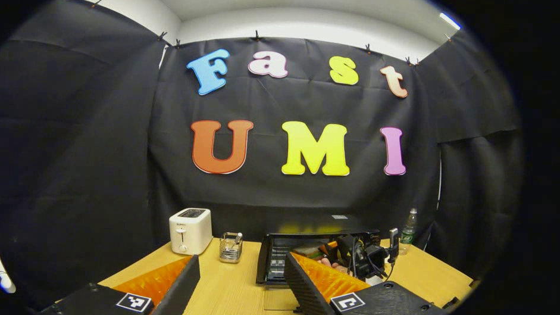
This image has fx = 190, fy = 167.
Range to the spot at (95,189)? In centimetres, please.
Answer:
Around 47.9 centimetres.
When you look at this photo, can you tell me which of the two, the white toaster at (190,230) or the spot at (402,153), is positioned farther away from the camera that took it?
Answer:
The spot at (402,153).
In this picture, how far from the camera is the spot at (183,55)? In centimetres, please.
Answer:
Around 92.6 centimetres.
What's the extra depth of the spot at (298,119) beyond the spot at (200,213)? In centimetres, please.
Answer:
Around 33.1 centimetres.
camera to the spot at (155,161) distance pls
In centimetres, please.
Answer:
Around 79.2 centimetres.
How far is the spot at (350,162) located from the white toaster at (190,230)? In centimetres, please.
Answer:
Around 78.3 centimetres.
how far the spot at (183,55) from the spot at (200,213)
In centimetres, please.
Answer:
Around 106.8 centimetres.
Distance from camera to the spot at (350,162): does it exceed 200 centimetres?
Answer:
No.
